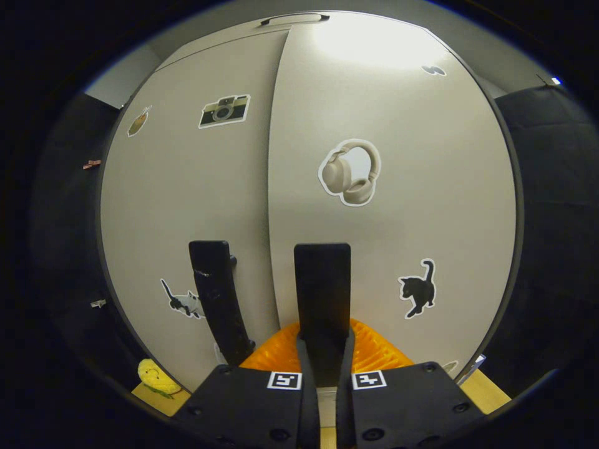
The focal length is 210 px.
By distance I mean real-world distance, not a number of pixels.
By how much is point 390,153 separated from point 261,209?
0.356 ft

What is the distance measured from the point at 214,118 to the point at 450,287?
0.912 ft

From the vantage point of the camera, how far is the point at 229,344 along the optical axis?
124mm

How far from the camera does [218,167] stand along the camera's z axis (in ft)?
0.497

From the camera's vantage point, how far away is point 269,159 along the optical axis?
0.139m

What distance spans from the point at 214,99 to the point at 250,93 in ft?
0.128

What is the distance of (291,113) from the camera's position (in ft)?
0.443

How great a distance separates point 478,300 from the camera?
0.409ft

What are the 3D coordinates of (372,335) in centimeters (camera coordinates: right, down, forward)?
(4.2, 7.6, 9.7)

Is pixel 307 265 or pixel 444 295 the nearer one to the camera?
pixel 307 265

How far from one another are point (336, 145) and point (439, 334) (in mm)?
220

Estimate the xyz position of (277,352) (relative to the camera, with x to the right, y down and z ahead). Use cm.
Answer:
(-1.5, 8.0, 9.0)

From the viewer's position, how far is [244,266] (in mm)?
150

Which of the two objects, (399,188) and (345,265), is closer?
(345,265)

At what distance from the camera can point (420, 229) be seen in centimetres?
13.0

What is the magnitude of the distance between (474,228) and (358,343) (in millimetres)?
143

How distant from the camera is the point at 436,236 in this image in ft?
0.423

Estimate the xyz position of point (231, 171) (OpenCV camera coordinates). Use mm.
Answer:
(-56, -49, 150)

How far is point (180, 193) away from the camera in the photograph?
0.156 metres

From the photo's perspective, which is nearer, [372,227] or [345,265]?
[345,265]

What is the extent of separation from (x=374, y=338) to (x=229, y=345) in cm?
11.1
